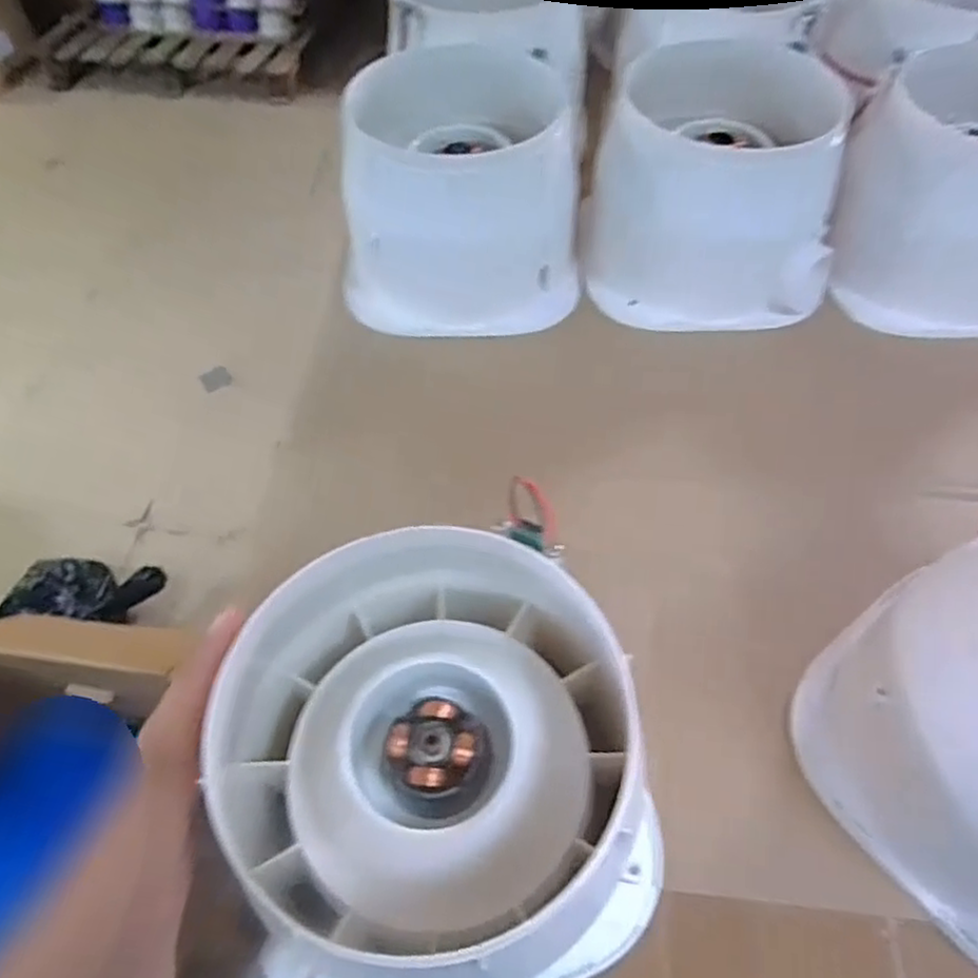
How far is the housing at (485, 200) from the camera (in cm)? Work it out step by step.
Edge pixels: (459, 43), (459, 337)
True size ≈ 16.4 cm
Size in pixels = 337 - 43 = 294 px
Focal length ≈ 740 px
Depth = focal length * true size / size in pixels = 740 * 16.4 / 294 = 41.3 cm
